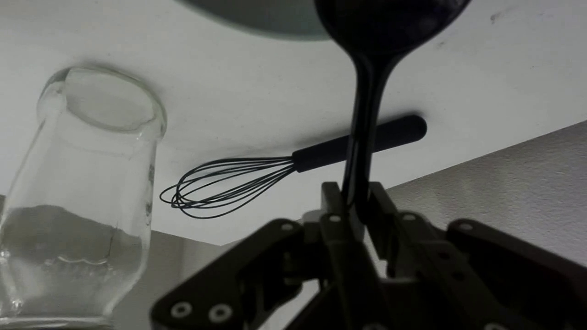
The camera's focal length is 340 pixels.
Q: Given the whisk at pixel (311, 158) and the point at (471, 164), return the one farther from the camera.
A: The point at (471, 164).
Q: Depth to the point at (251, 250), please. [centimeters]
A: 10.7 cm.
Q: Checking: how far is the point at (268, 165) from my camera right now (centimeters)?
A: 35.2 cm.
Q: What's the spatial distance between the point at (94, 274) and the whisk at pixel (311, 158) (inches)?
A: 7.7 in.
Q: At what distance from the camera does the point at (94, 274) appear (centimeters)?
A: 17.9 cm.
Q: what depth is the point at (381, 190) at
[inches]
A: 6.1 in.
